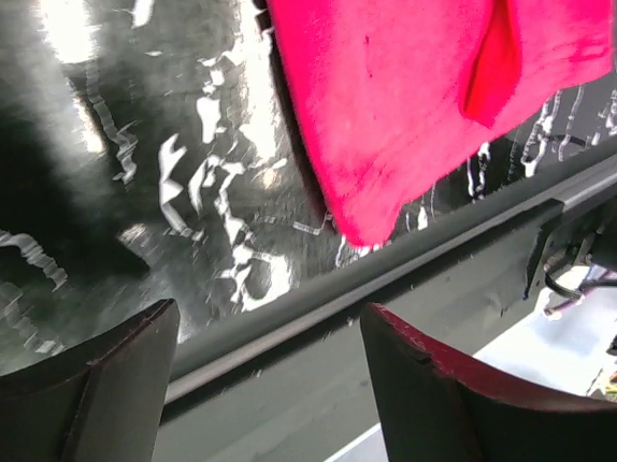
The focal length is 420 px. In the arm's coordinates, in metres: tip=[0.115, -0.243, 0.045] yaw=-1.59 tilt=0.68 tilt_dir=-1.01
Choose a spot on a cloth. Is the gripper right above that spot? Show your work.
Cloth: pixel (403, 85)
Going straight down, the gripper lands at: (224, 274)
Offset right in the picture ≈ 0.082 m
Offset up in the picture ≈ 0.070 m
Picture right, in the arm's axes = (cos(yaw), sin(yaw)) = (cos(-1.59), sin(-1.59)) = (-0.019, -1.000)
Picture up, in the arm's axes = (-sin(yaw), cos(yaw)) = (1.000, -0.019)
Move = offset right · picture right + offset up · picture up = 0.082 · (-0.019, -1.000) + 0.070 · (1.000, -0.019) = (0.068, -0.083) m
Goal = tip + move = (0.115, -0.243) + (0.068, -0.083) = (0.183, -0.326) m
Distance to move = √(0.068² + (-0.083)²) = 0.107 m
Lined up (within 0.02 m)? 0.107 ≥ 0.02, so no
